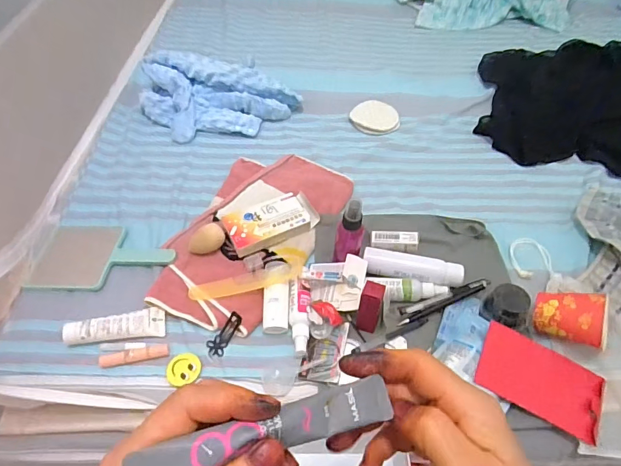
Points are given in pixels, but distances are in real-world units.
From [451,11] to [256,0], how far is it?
0.60 m

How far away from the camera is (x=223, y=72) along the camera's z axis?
2.897ft

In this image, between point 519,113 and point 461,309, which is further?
point 519,113

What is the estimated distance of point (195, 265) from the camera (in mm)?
644

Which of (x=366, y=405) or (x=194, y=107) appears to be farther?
(x=194, y=107)

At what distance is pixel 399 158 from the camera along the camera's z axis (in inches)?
32.28

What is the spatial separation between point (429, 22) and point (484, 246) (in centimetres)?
83.4

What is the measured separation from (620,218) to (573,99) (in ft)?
1.09

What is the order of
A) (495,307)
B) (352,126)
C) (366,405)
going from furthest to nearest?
(352,126) → (495,307) → (366,405)

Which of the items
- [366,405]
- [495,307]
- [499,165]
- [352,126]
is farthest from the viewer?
[352,126]

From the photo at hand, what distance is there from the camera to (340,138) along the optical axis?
2.812ft

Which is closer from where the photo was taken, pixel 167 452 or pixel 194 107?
pixel 167 452

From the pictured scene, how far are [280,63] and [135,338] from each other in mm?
771

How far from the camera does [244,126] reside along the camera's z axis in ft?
2.88

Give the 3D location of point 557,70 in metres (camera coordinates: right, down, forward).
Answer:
(0.563, -0.370, 0.943)

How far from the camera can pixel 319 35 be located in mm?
1194

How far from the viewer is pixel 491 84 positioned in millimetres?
999

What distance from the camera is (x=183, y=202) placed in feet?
2.50

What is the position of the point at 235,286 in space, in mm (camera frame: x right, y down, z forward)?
(-106, 76, 620)

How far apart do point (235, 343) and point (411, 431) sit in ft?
1.28

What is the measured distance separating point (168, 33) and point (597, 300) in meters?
1.16

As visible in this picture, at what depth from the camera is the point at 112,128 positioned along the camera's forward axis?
88.8 centimetres

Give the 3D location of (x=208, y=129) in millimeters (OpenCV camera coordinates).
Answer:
(-204, -210, 879)
